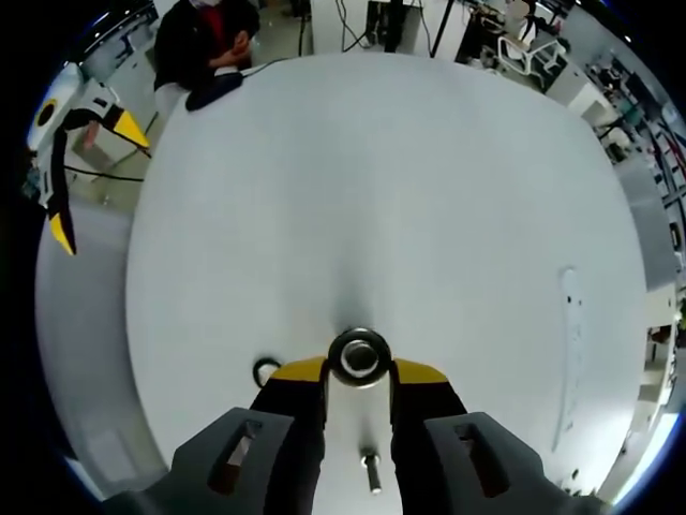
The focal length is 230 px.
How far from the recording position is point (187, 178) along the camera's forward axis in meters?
0.221

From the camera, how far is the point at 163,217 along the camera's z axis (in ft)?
0.686

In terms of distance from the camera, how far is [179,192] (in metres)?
0.216

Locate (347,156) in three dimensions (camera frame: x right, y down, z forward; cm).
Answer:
(-0.3, -11.4, 22.7)

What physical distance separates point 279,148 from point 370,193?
0.120m

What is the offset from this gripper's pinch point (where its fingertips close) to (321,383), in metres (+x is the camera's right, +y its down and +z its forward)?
(-0.015, -0.015, -0.047)

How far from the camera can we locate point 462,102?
0.263 metres

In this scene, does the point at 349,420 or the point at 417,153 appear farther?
the point at 417,153

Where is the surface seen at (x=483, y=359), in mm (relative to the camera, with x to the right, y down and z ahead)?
(130, 96, 180)

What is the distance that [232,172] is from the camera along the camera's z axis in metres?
0.221

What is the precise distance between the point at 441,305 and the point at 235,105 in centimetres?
38.0

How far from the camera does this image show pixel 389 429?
16.5 centimetres

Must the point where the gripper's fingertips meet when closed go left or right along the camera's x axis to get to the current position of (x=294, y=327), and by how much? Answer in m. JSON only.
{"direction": "left", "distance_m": 0.053}

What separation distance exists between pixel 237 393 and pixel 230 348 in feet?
0.148

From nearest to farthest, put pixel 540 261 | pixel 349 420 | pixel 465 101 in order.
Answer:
pixel 349 420
pixel 540 261
pixel 465 101

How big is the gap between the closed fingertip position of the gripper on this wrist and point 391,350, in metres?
0.067

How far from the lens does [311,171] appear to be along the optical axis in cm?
22.2

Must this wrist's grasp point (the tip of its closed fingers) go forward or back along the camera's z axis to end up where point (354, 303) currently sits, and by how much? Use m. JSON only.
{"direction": "forward", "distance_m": 0.067}

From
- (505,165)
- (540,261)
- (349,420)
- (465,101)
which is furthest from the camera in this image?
(465,101)

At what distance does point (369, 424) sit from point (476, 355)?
119 mm

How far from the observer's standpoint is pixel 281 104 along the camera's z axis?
24.8 cm

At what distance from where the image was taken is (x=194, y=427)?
0.509ft

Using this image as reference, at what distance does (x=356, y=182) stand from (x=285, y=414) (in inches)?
8.14

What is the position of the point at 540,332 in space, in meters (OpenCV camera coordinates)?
(0.220, 0.081, 0.186)

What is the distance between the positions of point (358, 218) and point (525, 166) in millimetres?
269
